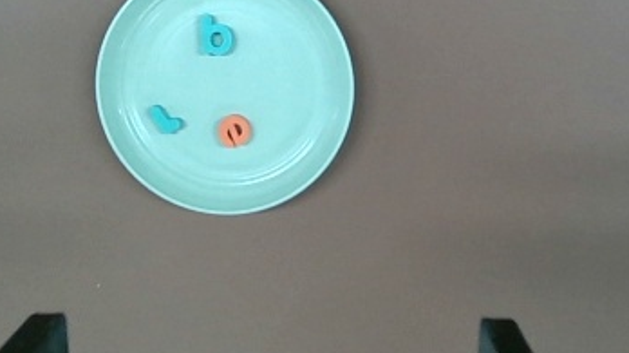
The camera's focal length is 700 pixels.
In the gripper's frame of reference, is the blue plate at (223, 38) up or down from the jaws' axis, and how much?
4.6 cm up
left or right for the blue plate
Left
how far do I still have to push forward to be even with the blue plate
39.2 cm
